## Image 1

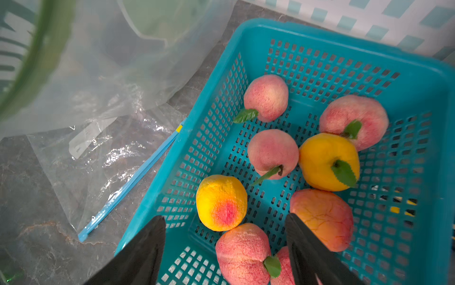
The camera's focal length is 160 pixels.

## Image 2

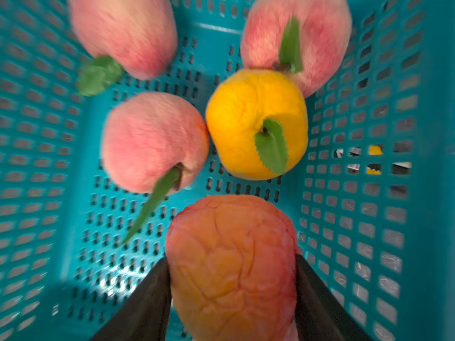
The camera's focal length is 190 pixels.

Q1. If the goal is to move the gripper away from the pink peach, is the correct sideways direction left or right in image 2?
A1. Right

